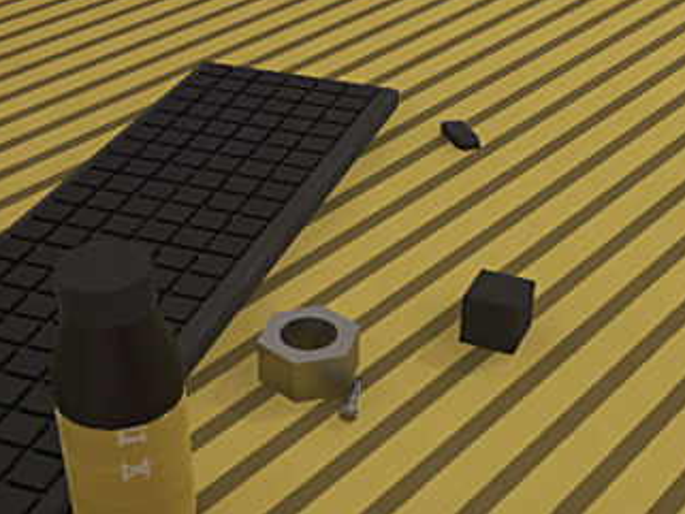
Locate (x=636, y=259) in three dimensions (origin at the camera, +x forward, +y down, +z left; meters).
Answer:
(0.595, 0.001, -0.144)

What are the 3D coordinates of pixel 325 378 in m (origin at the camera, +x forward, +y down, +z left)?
(0.494, 0.050, 0.007)

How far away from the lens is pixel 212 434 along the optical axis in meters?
0.479

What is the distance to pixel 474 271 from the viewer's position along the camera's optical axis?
0.584m

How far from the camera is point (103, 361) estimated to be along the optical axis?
364mm

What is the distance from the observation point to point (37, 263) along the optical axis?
55.8cm

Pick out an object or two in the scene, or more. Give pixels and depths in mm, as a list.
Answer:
- block [496,312]: 517 mm
- nut [308,367]: 488 mm

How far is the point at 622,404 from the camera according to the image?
496 mm

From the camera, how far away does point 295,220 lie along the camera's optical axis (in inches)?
23.71

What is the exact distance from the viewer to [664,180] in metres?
0.665

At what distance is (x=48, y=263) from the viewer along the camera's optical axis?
558mm
